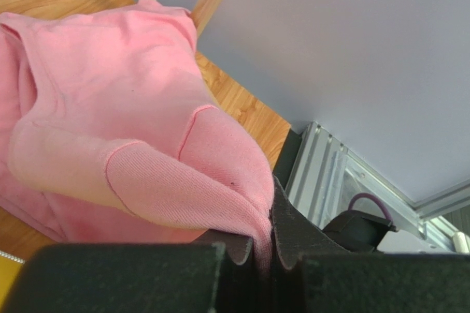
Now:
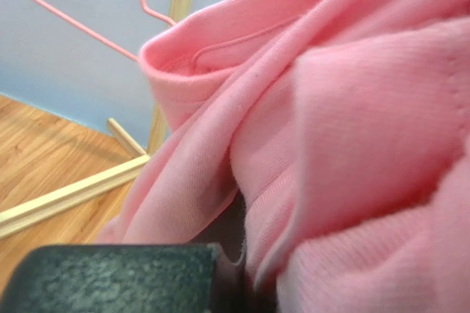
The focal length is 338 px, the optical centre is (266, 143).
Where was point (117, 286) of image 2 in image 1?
on the gripper
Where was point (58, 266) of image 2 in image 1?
on the gripper
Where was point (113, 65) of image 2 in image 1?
out of view
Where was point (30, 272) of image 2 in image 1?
on the gripper
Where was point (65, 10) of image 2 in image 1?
out of view
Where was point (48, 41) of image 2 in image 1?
out of view
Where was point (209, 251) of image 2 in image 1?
on the gripper
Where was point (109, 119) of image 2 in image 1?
out of view
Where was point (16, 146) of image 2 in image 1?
out of view
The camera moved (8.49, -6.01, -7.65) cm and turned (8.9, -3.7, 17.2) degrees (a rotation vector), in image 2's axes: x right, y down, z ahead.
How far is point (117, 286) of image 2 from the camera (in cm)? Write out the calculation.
Match in image 1: it moves with the camera, so can't triangulate
Estimated depth ≈ 3.1 cm
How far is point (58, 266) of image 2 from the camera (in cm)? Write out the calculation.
Match in image 1: it moves with the camera, so can't triangulate
Estimated depth ≈ 3.3 cm
